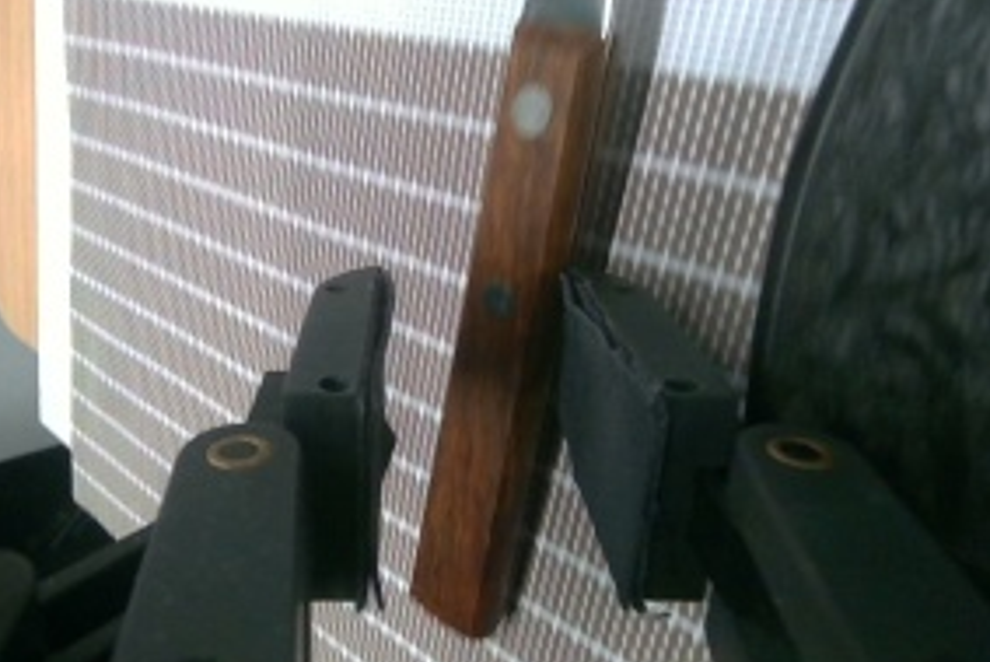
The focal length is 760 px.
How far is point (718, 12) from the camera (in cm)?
9.3
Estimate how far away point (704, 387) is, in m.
0.068
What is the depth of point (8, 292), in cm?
30.3
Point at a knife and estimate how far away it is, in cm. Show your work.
Position in the image: (498, 387)
Endpoints: (473, 239), (569, 257)
Size in the image = √((569 - 473)² + (257 - 239)²) = 98 px
Real size ≈ 1.2 cm
Distance from the camera = focal length · real size / size in the image = 760 · 1.2 / 98 = 9.3 cm
